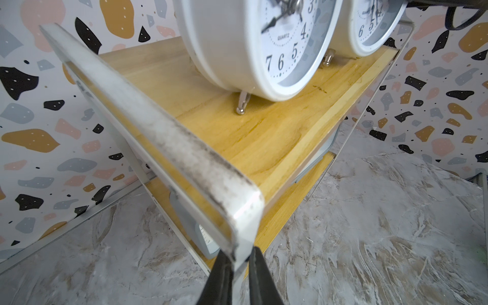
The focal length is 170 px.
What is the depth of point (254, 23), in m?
0.063
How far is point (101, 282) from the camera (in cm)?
31.8
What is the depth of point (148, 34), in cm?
34.1
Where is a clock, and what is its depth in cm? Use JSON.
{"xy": [256, 45], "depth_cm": 6.8}
